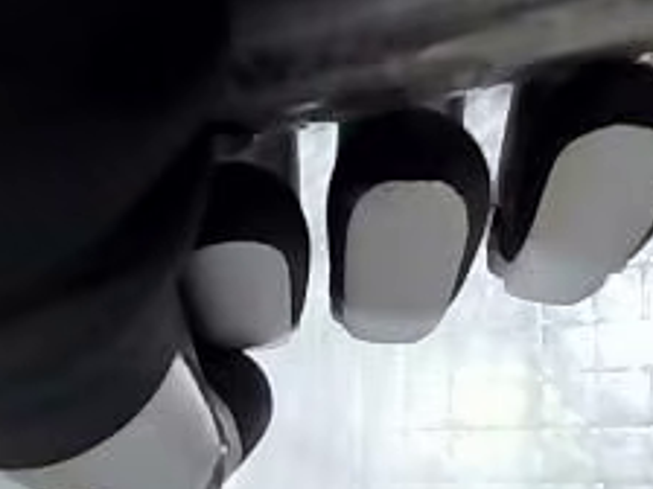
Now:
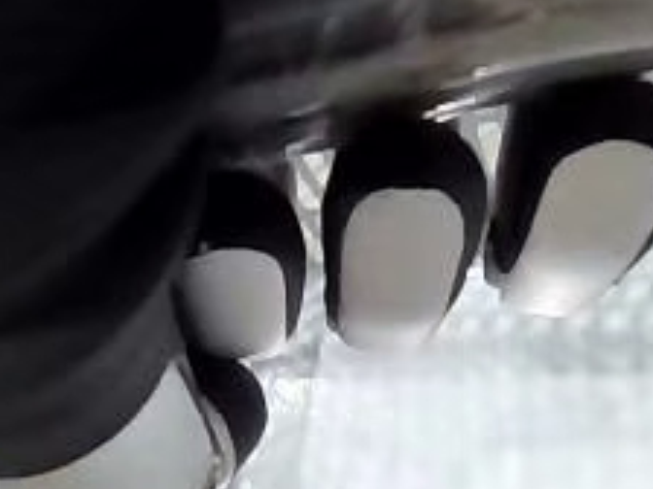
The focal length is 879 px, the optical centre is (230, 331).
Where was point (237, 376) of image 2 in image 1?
on the gripper
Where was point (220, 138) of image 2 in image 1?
on the gripper
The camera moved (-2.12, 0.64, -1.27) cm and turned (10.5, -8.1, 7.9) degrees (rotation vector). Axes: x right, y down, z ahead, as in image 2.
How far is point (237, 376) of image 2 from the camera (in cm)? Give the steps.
In image 1: it moves with the camera, so can't triangulate
Depth by eye ≈ 11.0 cm
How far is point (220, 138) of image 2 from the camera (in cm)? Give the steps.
In image 1: it moves with the camera, so can't triangulate
Depth by eye ≈ 7.4 cm
